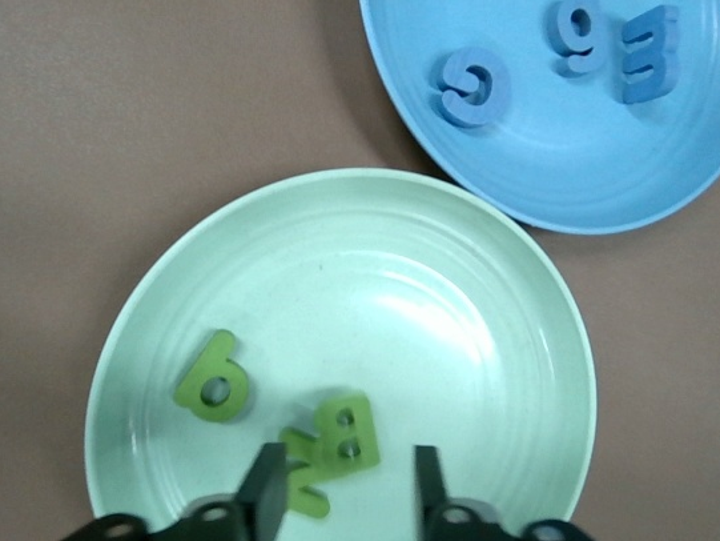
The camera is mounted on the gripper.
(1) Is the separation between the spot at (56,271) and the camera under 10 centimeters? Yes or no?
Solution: No
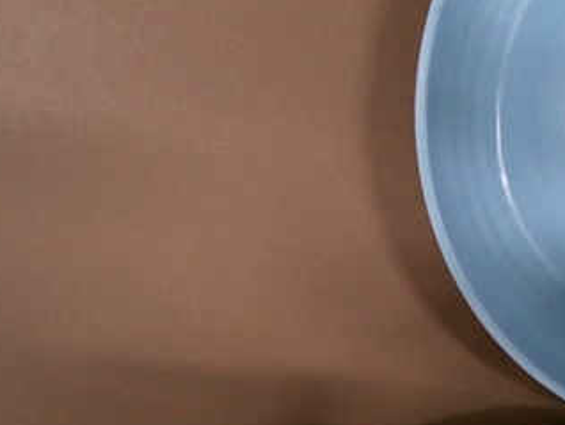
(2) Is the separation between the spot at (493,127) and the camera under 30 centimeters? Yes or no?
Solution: Yes
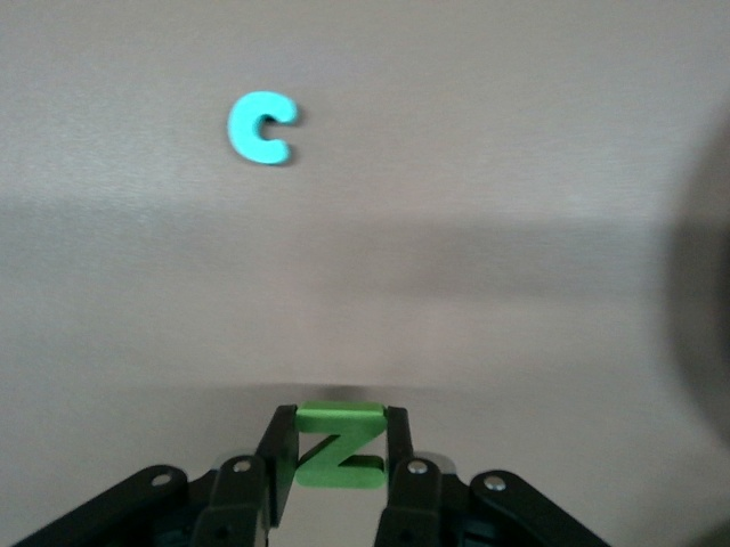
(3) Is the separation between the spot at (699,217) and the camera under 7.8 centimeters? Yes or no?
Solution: No
